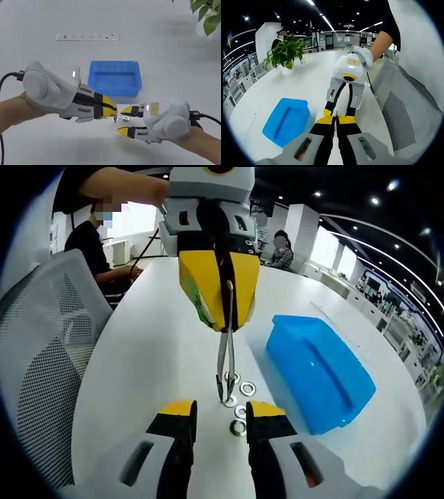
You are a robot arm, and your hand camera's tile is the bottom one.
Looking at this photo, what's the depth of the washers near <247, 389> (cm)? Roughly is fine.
Measured from the camera, the washers near <247, 389> is 16 centimetres away.
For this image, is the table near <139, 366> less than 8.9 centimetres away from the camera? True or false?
False.
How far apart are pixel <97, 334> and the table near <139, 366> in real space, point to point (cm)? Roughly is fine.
The 3D distance between pixel <97, 334> and the table near <139, 366> comes to 14 centimetres.
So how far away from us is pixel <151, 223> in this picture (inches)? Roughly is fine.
From where the picture was taken, pixel <151, 223> is about 114 inches away.
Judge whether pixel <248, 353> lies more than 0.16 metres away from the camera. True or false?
True.
